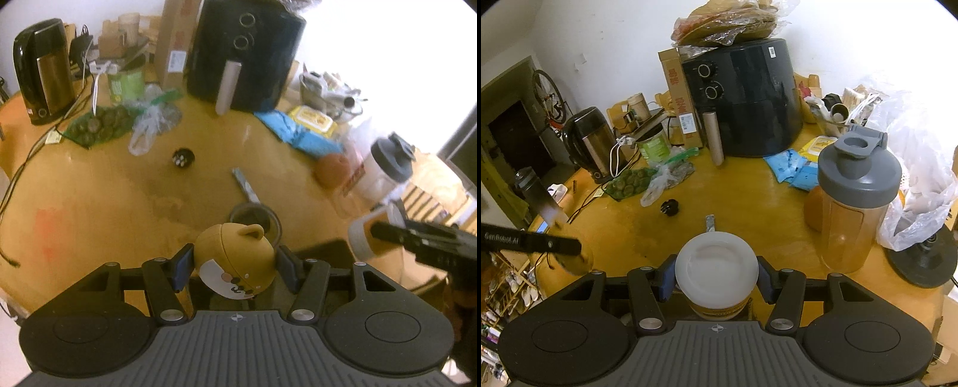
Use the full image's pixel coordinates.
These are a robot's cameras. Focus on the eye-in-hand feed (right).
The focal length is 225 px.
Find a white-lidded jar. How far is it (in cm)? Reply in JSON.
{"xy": [715, 267], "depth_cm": 12.4}
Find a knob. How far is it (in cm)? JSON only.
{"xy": [669, 207], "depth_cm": 47.2}
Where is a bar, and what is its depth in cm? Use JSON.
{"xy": [709, 223], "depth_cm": 41.9}
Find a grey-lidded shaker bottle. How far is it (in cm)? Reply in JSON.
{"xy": [853, 196], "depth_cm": 16.8}
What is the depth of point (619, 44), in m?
0.996
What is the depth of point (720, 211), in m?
0.450
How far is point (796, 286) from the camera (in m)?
0.079
